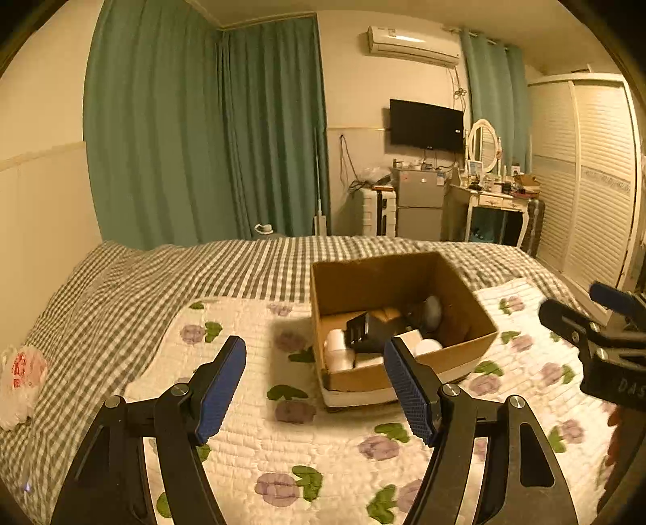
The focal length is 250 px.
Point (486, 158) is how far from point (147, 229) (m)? I'd say 2.772 metres.
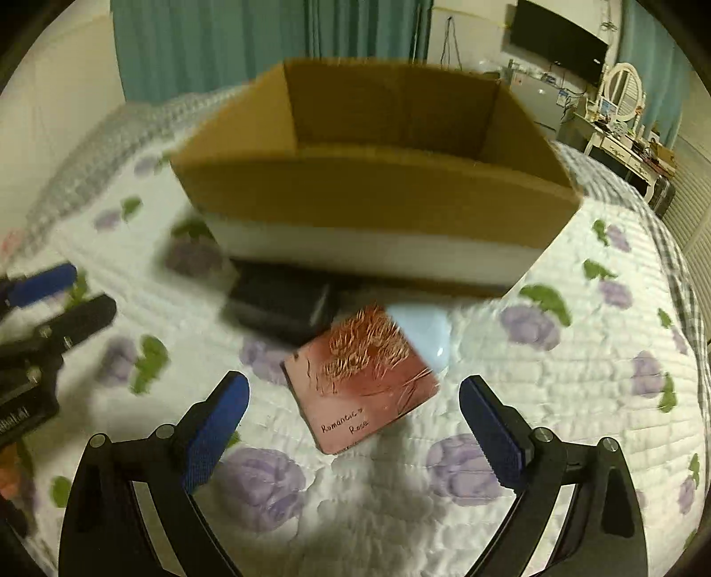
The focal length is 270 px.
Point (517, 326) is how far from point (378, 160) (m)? I'd say 0.146 metres.
